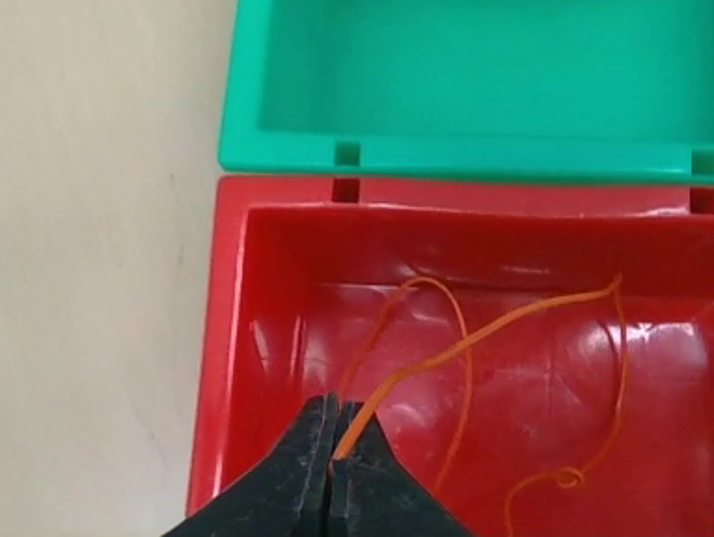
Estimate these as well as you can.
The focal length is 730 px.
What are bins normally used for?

Storing and sorting items

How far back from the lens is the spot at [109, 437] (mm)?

261

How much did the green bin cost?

I can't tell the green bin's price from a photo.

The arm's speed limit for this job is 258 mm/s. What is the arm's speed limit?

The arm's speed limit is 258 mm/s.

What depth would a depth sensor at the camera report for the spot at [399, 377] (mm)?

248

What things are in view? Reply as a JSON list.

["green bin", "red bin", "orange string", "black gripper", "pale surface"]

